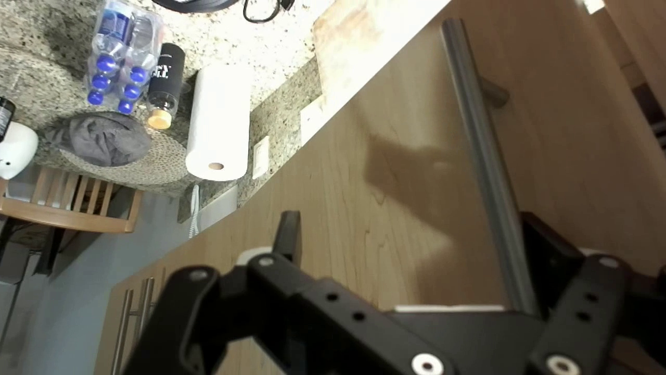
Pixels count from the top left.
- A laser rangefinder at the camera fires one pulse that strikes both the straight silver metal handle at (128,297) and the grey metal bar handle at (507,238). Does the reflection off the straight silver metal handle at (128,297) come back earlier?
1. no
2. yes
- 1.
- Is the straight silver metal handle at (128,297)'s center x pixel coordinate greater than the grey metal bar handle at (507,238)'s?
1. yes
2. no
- 2.
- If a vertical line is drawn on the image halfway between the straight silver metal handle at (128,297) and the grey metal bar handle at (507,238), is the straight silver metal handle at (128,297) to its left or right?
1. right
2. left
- 2.
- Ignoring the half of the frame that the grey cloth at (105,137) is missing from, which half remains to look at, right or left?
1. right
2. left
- 2.
